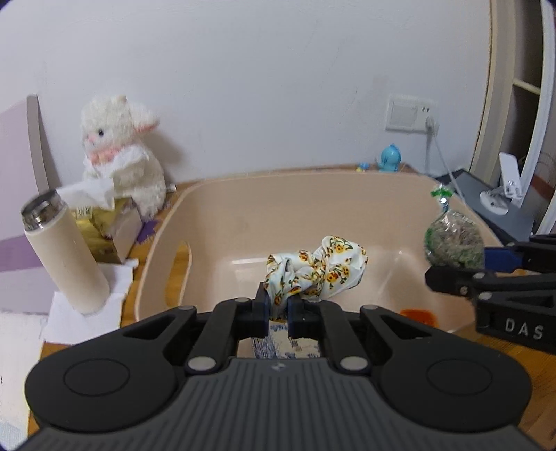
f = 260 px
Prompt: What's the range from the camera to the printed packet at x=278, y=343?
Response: 22.1 centimetres.

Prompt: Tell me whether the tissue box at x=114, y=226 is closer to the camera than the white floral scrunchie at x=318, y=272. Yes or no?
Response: No.

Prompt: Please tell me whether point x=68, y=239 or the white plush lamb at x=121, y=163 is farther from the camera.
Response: The farther one is the white plush lamb at x=121, y=163.

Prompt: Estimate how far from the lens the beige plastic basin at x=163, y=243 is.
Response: Roughly 20.3 centimetres from the viewpoint.

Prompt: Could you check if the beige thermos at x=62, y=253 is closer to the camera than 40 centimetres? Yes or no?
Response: Yes.

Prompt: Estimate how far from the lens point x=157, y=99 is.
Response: Around 41.4 centimetres.

